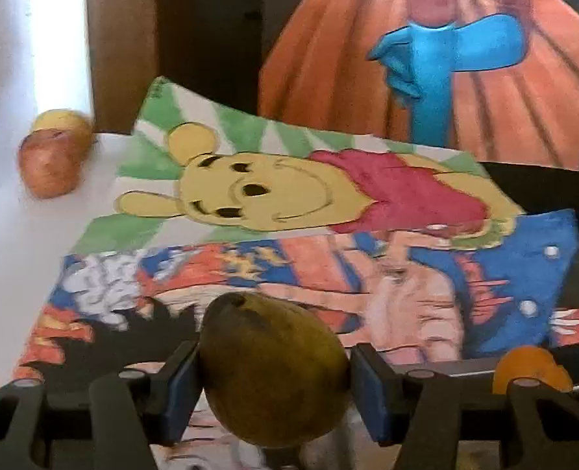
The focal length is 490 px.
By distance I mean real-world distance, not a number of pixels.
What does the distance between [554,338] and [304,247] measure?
0.177 metres

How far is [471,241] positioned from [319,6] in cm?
46.5

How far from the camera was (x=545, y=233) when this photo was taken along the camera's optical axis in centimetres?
31.4

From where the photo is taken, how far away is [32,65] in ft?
1.451

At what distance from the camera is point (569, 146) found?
0.751 meters

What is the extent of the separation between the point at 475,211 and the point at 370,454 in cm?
27.5

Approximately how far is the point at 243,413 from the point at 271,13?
62.7cm

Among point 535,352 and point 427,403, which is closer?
point 427,403

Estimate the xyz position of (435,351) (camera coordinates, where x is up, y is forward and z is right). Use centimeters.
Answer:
(-6.9, 27.0, 8.6)

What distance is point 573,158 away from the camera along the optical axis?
764mm

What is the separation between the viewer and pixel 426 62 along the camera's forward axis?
676 millimetres

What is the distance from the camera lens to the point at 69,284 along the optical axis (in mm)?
301

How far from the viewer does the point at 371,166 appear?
48.5cm

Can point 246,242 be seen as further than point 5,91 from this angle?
No

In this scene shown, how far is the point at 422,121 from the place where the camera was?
0.727m

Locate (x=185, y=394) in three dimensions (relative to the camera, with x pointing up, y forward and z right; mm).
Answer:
(-41, 117, -26)

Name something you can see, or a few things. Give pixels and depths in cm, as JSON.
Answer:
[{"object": "brownish-green oval fruit", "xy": [272, 371], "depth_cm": 12.9}]

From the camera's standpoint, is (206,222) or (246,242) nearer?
(246,242)
